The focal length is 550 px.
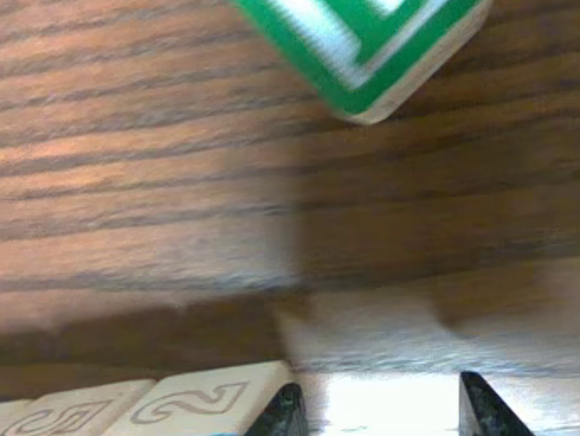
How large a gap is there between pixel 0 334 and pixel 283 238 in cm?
7.1

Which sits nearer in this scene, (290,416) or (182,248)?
(290,416)

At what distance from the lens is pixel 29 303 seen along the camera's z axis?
0.430ft

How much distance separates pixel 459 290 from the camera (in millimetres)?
107

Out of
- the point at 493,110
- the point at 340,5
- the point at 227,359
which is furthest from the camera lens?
the point at 227,359

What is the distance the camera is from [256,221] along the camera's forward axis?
0.115 m

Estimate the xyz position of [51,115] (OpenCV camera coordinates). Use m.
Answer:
(-0.050, -0.022, 0.123)

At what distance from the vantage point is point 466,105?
0.101 meters

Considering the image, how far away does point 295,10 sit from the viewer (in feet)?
0.254

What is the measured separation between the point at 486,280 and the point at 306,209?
39mm

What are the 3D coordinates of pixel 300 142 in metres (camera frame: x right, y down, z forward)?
(0.002, -0.015, 0.111)

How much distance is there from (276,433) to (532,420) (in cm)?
6.1

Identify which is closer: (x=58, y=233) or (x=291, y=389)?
(x=291, y=389)

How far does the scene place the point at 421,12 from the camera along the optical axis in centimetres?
7.3

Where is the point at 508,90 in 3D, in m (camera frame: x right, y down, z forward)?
(0.041, -0.024, 0.099)

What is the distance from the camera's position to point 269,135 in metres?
0.112

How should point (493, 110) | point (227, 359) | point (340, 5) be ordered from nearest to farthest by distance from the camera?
point (340, 5)
point (493, 110)
point (227, 359)

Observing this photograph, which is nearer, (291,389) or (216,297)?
(291,389)

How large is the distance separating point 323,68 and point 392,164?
34 millimetres

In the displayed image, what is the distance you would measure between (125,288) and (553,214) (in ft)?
0.300

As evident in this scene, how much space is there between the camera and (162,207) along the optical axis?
0.120 meters

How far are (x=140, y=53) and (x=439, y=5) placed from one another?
6.7cm

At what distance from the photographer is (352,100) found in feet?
0.253
